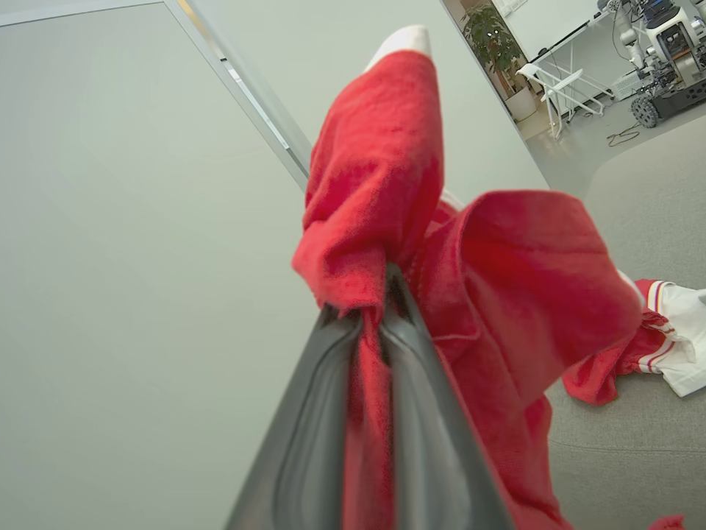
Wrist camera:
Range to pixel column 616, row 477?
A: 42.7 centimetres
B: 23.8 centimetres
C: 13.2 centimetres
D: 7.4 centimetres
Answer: A
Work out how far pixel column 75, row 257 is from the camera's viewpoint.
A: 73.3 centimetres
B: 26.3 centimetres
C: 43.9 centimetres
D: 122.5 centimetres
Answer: C
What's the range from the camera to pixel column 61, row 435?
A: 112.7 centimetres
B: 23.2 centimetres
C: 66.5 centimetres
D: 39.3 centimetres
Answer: D
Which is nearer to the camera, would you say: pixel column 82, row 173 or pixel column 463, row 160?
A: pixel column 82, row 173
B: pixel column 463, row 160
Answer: A
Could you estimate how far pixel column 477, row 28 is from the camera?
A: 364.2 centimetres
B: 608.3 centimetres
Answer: A
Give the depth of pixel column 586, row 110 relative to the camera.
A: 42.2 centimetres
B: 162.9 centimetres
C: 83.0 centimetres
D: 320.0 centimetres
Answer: D
